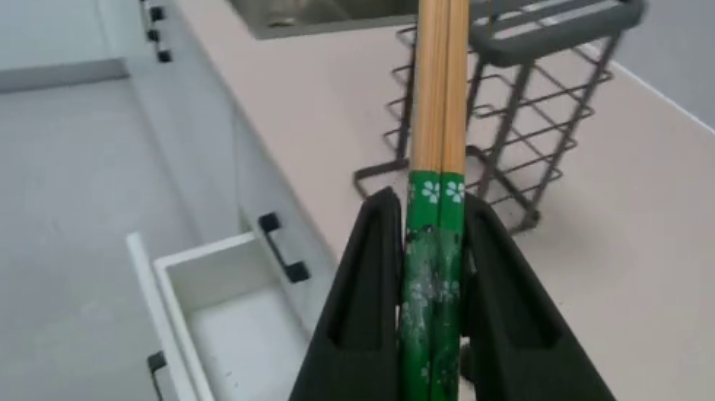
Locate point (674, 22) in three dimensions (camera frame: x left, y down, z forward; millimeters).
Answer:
(-472, -265, 682)

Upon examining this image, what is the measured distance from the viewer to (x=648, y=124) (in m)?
0.614

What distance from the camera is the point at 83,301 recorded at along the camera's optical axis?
3.901ft

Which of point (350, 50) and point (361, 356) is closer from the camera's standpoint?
point (361, 356)

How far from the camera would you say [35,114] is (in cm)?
163.6

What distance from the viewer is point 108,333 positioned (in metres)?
1.136

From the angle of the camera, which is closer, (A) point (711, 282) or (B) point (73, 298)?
(A) point (711, 282)

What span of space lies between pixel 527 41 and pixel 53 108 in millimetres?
1788

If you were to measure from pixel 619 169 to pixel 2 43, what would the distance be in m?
1.799

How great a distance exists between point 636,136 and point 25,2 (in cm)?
170.9

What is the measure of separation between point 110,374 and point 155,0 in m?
0.783

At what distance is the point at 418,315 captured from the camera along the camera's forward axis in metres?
0.093

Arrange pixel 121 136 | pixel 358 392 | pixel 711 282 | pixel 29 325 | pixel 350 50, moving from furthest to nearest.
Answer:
pixel 121 136
pixel 29 325
pixel 350 50
pixel 711 282
pixel 358 392

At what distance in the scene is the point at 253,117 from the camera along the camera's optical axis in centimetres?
51.0

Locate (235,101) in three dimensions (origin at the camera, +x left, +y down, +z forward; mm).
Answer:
(131, -107, 533)

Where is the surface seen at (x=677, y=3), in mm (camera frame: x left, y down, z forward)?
(-469, -289, 672)

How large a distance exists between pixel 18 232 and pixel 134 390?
1.932 feet

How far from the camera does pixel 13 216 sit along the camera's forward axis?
1.353 m

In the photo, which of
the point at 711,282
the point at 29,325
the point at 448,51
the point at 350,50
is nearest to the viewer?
the point at 448,51

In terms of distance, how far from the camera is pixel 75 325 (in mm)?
1147

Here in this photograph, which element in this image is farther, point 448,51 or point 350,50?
point 350,50

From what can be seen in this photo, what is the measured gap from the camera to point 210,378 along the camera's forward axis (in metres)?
0.726

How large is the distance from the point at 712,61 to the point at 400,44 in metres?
0.450
